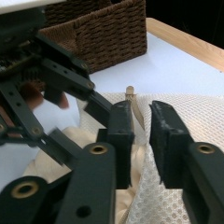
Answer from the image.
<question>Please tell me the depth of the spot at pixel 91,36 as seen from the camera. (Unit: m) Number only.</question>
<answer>0.384</answer>
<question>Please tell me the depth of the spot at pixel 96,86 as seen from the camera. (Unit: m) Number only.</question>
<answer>0.396</answer>
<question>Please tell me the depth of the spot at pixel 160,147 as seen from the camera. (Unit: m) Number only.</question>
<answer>0.083</answer>
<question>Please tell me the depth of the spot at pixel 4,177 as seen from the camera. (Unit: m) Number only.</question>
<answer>0.280</answer>
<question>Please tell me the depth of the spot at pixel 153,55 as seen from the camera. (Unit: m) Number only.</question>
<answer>0.447</answer>
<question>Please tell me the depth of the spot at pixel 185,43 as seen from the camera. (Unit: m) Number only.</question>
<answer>0.499</answer>
